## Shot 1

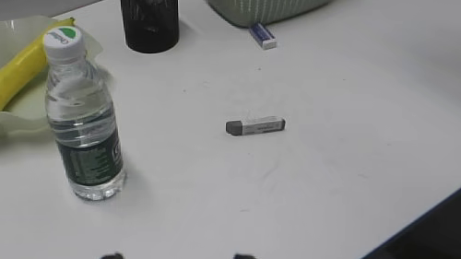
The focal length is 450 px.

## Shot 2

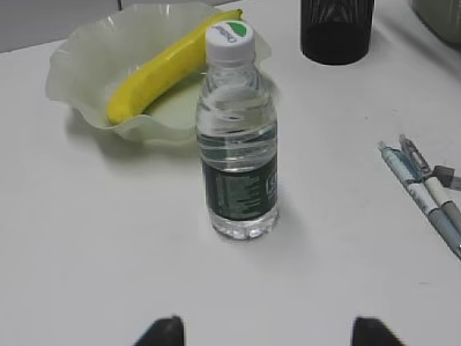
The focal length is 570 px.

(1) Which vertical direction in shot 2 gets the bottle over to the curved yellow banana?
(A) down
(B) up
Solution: B
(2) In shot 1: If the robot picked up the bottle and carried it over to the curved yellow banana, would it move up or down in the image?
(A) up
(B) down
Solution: A
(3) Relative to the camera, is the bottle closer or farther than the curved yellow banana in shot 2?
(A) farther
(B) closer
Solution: B
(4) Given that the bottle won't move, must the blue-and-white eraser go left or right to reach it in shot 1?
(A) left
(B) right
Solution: A
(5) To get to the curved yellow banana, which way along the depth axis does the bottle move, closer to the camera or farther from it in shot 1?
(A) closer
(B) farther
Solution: B
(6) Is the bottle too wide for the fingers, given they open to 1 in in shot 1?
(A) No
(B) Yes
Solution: B
